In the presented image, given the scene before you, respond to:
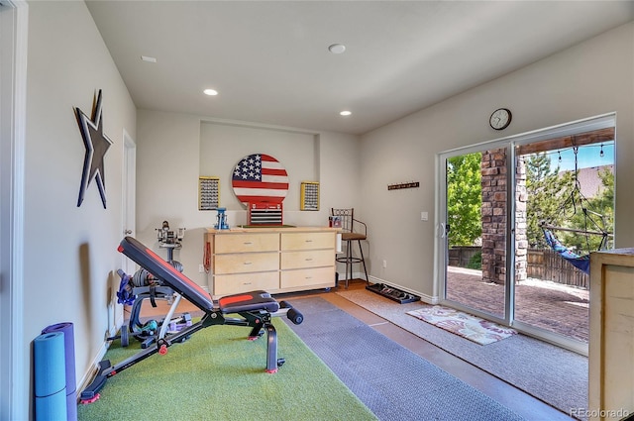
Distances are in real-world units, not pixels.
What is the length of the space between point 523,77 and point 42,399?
405 cm

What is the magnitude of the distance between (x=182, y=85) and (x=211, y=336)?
2.60 meters

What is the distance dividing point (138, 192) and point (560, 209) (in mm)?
4739

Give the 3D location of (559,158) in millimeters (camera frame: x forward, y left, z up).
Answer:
(2746, -2219, 472)

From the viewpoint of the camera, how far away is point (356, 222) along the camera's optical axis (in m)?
5.33

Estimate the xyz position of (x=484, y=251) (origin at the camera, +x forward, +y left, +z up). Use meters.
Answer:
(3.36, -1.88, -0.46)

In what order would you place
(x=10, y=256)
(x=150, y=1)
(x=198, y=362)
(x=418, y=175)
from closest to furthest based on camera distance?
(x=10, y=256) → (x=150, y=1) → (x=198, y=362) → (x=418, y=175)

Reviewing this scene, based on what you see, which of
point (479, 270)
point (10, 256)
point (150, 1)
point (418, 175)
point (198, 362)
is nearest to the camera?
point (10, 256)

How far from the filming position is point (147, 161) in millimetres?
3996

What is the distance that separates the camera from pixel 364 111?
4074 mm

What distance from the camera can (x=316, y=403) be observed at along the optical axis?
5.95ft

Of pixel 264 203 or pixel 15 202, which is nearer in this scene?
pixel 15 202

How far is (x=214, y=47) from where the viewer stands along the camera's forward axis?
2473 millimetres

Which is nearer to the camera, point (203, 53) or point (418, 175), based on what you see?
point (203, 53)

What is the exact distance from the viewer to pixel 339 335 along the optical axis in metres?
2.88

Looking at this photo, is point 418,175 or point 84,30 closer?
point 84,30

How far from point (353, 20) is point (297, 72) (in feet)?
3.06

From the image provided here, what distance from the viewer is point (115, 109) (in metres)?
2.79

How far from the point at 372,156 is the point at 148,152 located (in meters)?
3.35

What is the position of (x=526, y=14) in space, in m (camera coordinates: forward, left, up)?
(2.03, -1.42, 1.33)

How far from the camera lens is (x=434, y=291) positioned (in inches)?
149

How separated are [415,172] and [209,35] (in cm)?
296

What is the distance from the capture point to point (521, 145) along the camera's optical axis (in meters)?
2.97
